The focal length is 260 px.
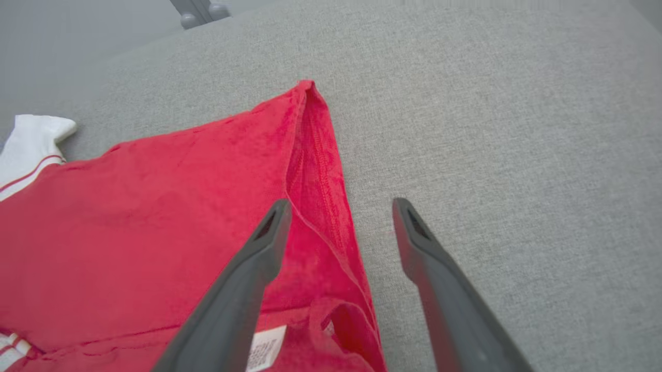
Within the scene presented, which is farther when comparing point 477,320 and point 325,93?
point 325,93

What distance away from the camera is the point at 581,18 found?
0.23m

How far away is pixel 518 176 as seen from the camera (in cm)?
17.7

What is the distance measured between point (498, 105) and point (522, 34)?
88 mm

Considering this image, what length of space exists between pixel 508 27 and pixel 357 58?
143mm

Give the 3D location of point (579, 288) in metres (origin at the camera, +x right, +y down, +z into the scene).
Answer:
(0.154, 0.064, 0.151)

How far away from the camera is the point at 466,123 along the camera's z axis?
0.645 ft

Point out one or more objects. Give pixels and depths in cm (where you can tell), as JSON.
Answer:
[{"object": "shirt", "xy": [155, 217], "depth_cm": 19.8}, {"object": "label", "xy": [265, 347]}]

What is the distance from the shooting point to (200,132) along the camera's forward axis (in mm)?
221

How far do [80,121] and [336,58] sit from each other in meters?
0.28

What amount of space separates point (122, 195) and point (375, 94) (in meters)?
0.23

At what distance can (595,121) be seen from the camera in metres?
0.19

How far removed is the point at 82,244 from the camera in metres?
0.20

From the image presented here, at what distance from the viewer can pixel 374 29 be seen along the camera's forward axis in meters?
0.25

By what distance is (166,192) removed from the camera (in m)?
0.20

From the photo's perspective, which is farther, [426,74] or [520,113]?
[426,74]

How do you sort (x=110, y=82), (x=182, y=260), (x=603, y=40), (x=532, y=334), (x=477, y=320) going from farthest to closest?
(x=110, y=82), (x=603, y=40), (x=182, y=260), (x=532, y=334), (x=477, y=320)

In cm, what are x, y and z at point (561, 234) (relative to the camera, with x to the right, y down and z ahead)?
(15.1, 3.3, 16.2)
